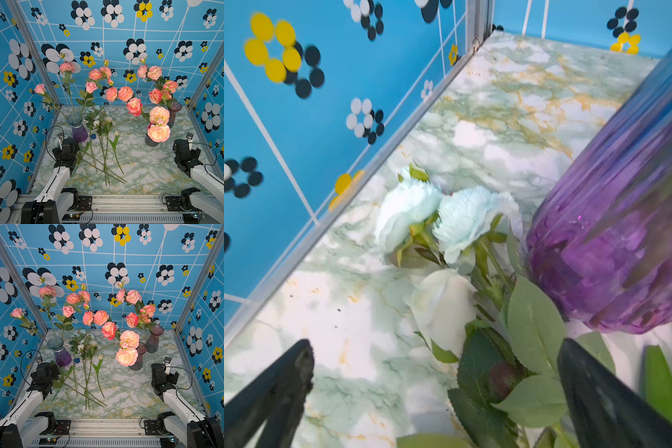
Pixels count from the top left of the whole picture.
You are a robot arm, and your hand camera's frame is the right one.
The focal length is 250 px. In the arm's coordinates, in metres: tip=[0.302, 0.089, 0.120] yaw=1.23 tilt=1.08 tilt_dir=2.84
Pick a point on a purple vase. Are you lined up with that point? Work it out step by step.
Purple vase: pixel (641, 232)
Spot straight below the gripper: (442, 373)
Gap right in the image ≈ 0.100 m
Gap up in the image ≈ 0.046 m
Image right, in the arm's axes = (cos(yaw), sin(yaw)) = (cos(1.23), sin(1.23)) = (0.334, 0.942)
Image up, in the arm's axes = (-sin(yaw), cos(yaw)) = (-0.942, 0.334)
Move = gap right · image right + gap up · image up = 0.100 · (0.334, 0.942) + 0.046 · (-0.942, 0.334) = (-0.010, 0.110) m
Goal = tip + move = (0.302, 0.089) + (-0.010, 0.110) = (0.292, 0.199) m
Length of the move = √((-0.010)² + 0.110²) = 0.110 m
Lined up (within 0.02 m)? 0.110 ≥ 0.02, so no
